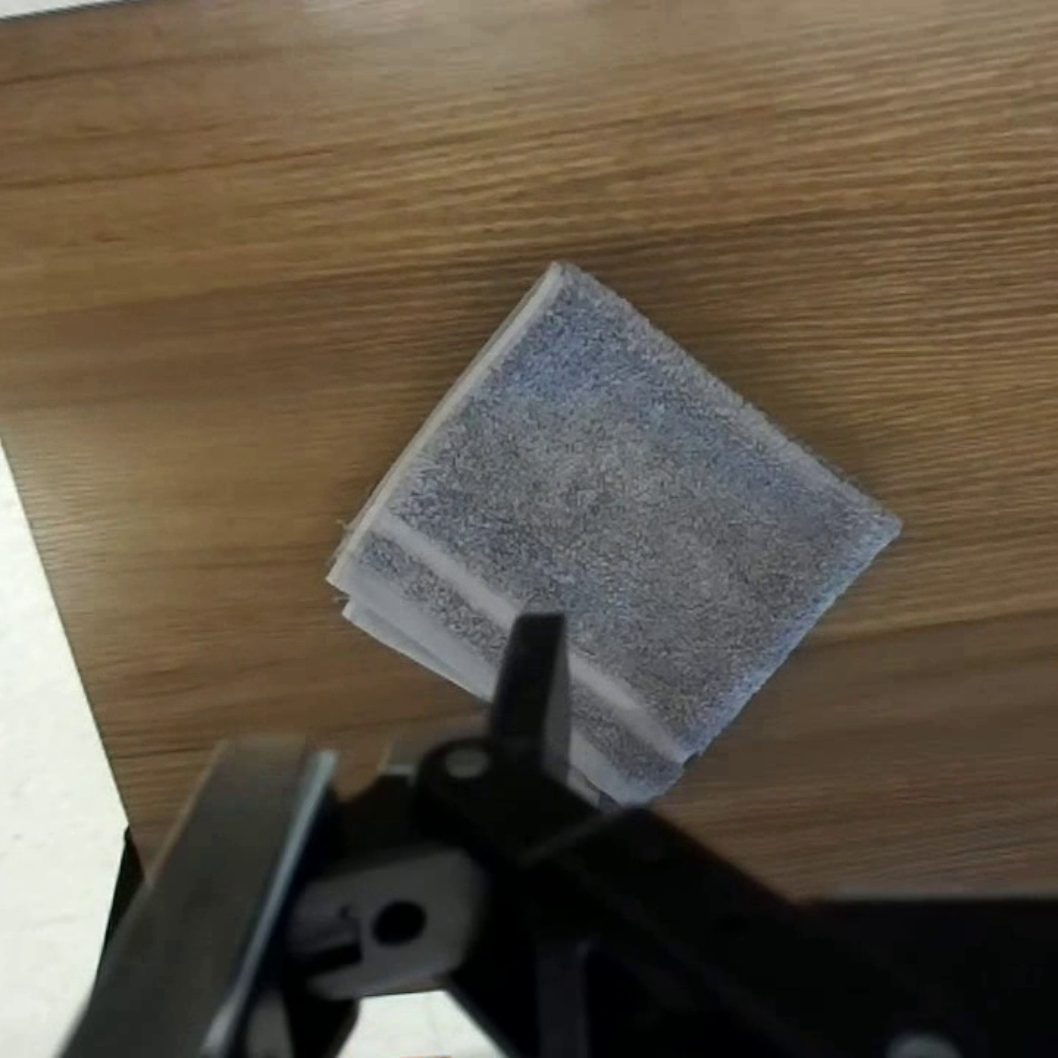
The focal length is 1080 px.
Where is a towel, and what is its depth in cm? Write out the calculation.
Location: (600, 497)
Edges: (431, 415), (763, 681)
Apparent size = √((763 - 431)² + (681 - 415)²) = 425 px
Physical size ≈ 17.5 cm
Distance from the camera = focal length · physical size / apparent size = 1080 · 17.5 / 425 = 44.5 cm
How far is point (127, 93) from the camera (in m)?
0.403
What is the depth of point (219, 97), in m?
0.403
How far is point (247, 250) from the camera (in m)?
0.421
